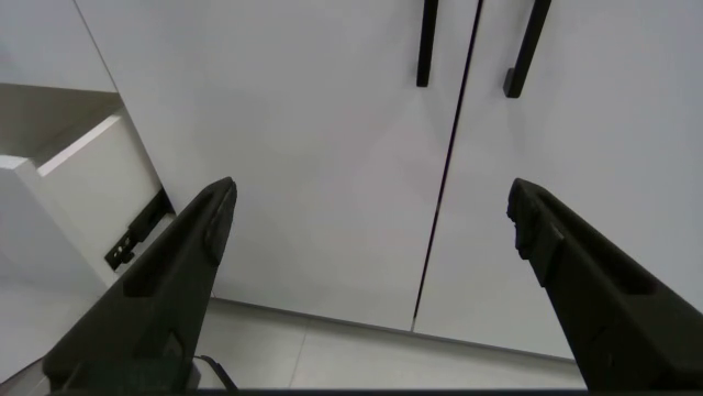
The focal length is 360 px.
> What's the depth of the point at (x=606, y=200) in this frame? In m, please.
0.391 m.
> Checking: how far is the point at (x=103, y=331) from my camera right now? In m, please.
0.067 m.
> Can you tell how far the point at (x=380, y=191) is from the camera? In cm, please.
44.6 cm.
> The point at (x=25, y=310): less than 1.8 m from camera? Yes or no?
Yes.
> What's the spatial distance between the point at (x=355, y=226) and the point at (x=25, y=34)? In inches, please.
17.4 in.
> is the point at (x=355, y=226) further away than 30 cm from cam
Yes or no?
Yes.
